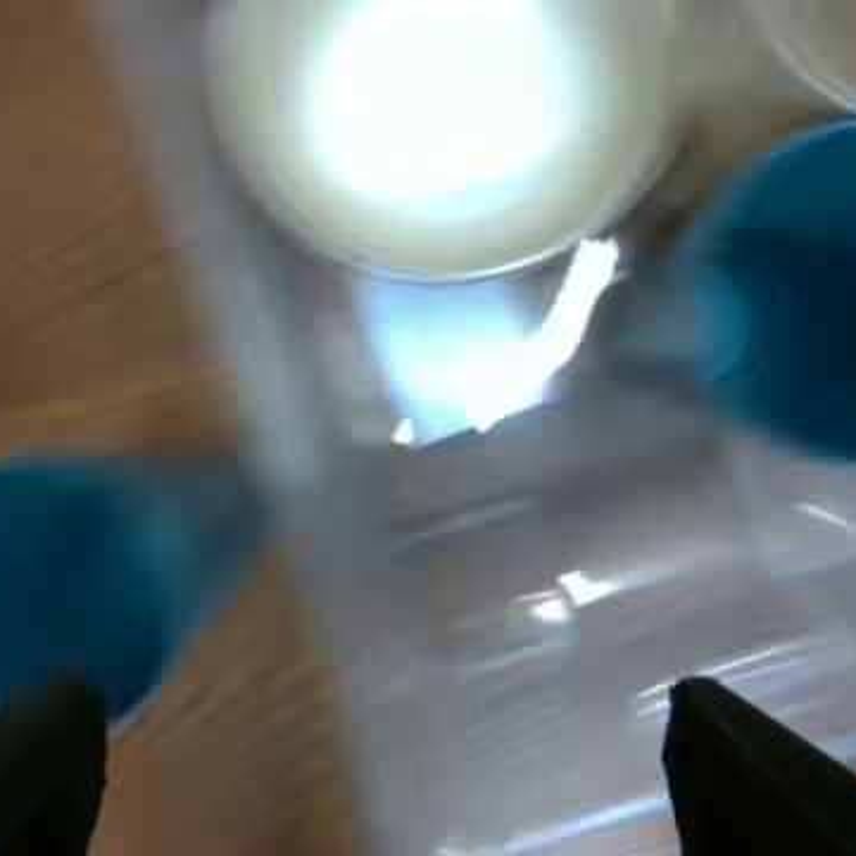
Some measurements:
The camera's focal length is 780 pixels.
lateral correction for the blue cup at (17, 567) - Left
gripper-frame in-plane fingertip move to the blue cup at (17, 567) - Left by 14.2 cm and down by 10.3 cm
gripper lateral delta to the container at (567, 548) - Right by 8.6 cm
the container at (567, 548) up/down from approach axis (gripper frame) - Down by 14.8 cm
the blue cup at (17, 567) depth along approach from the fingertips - 16.8 cm
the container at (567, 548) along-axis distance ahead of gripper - 24.7 cm
